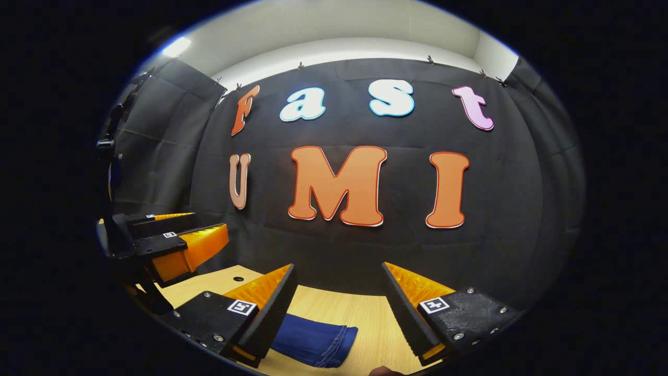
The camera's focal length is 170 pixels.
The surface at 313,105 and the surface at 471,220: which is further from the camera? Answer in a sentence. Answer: The surface at 313,105 is the more distant one.
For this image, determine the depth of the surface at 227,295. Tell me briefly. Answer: Roughly 74 mm from the viewpoint.
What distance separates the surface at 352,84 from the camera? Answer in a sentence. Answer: The camera is 630 mm from the surface at 352,84.
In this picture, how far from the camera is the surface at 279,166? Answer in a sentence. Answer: It's roughly 672 mm from the lens.
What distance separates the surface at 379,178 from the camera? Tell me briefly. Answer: 565 mm from the camera.
